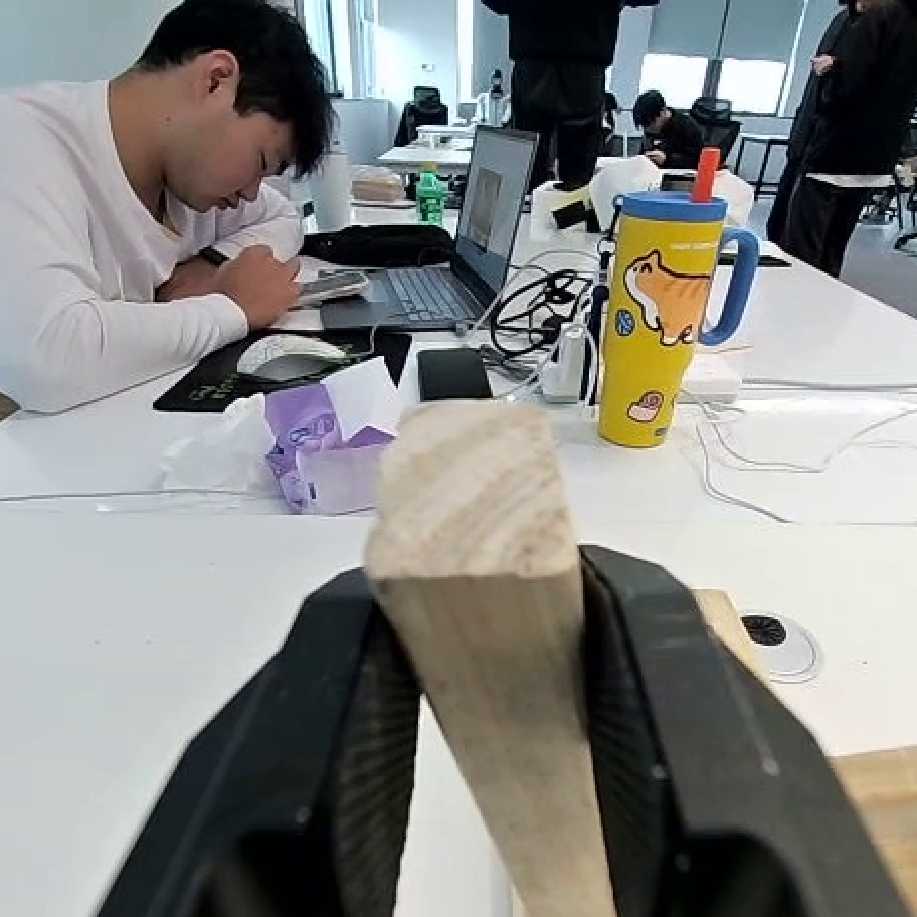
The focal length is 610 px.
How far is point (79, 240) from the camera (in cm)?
61.0
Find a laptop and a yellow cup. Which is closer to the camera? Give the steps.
Laptop: at (407, 300), depth ≈ 83.3 cm
Yellow cup: at (670, 232), depth ≈ 42.1 cm
Depths: 42.1 < 83.3
Closer: yellow cup
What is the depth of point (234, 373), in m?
0.613
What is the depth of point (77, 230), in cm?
61.3
